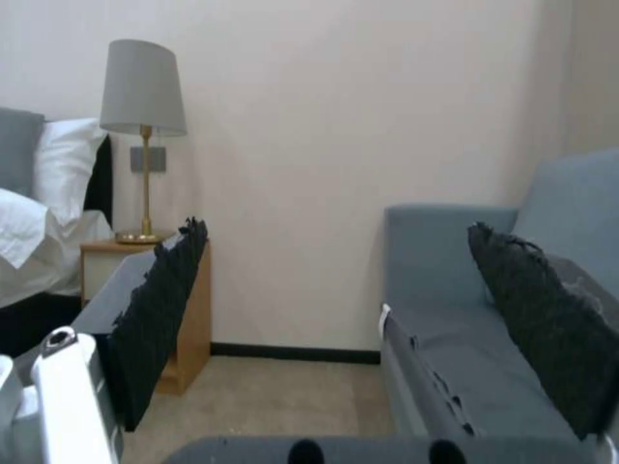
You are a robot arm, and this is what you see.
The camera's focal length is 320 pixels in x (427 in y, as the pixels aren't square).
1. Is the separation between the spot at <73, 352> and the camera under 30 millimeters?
no
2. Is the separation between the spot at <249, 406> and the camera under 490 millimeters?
no
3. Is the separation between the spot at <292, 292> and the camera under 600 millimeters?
no
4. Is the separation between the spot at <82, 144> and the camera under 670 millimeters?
no
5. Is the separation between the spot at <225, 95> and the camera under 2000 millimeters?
yes
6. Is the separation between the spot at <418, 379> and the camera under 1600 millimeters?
yes
